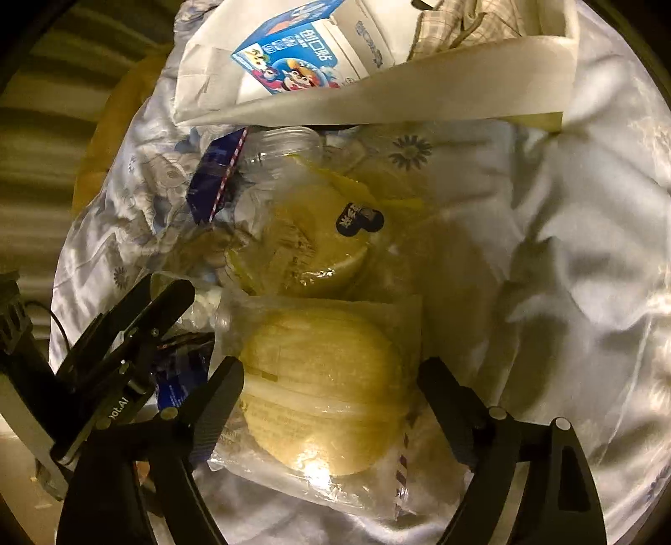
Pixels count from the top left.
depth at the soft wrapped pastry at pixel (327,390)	96 mm
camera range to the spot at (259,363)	108 mm
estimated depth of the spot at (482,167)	110 mm
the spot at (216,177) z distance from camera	162 mm
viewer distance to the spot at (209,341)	159 mm
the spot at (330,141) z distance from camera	166 mm
